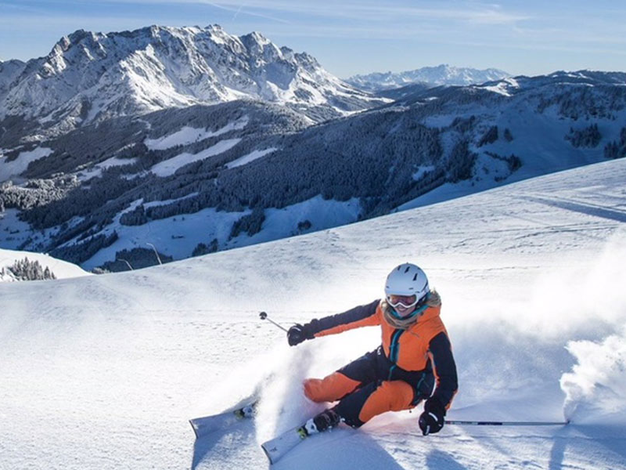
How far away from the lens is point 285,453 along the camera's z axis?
5.05 metres

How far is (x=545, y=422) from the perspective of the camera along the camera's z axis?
18.3 ft

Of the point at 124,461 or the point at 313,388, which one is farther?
the point at 313,388

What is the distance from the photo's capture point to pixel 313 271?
12.9 metres

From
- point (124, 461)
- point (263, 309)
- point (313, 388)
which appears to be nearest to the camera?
point (124, 461)

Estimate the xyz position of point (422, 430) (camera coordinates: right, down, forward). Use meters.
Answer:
(0.92, 1.77, 5.42)

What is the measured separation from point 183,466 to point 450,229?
14.1 meters

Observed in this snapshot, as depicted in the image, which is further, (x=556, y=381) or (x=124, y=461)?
(x=556, y=381)

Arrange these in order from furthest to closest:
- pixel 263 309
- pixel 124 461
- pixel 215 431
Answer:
pixel 263 309
pixel 215 431
pixel 124 461

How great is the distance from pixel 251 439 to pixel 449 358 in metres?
2.07

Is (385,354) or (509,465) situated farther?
(385,354)

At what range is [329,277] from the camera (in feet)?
40.2

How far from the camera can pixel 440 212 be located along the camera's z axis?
70.8 ft

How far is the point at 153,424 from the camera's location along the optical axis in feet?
17.3

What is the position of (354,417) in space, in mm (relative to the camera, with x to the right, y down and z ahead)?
(344, 1759, 5632)

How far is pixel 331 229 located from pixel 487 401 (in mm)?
14103

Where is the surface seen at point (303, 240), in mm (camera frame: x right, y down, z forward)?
(-434, 186, 17842)

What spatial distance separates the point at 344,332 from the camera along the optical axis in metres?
8.11

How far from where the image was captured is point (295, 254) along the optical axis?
15.2 meters

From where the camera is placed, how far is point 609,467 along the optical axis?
15.7 feet

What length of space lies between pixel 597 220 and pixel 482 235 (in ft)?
9.16

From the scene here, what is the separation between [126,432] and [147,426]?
9.6 inches

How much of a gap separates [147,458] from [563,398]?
4.02 metres
